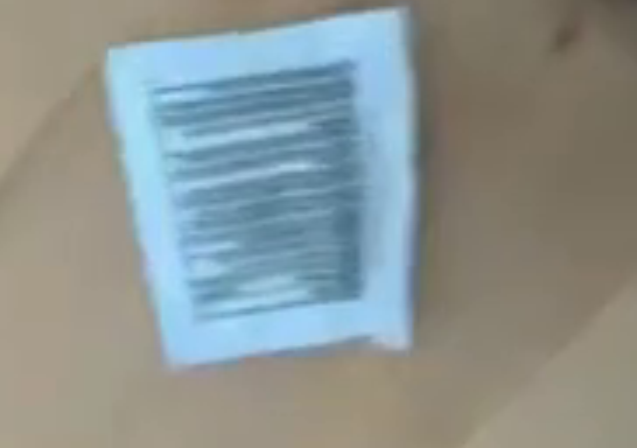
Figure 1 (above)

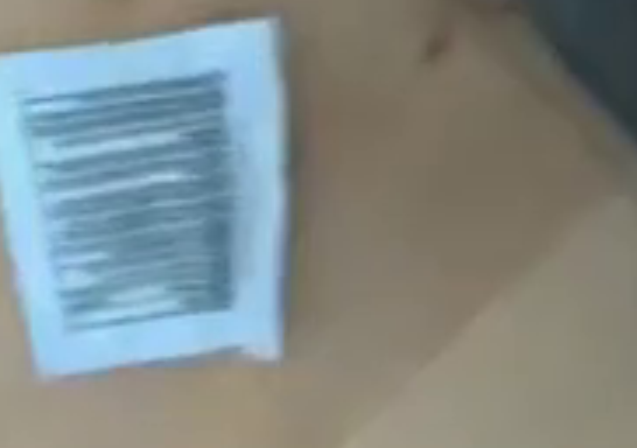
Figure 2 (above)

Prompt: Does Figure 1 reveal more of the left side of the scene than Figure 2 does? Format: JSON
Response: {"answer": "yes"}

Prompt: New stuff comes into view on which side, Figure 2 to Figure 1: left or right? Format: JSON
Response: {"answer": "left"}

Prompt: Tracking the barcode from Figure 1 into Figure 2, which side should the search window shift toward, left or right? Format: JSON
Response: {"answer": "left"}

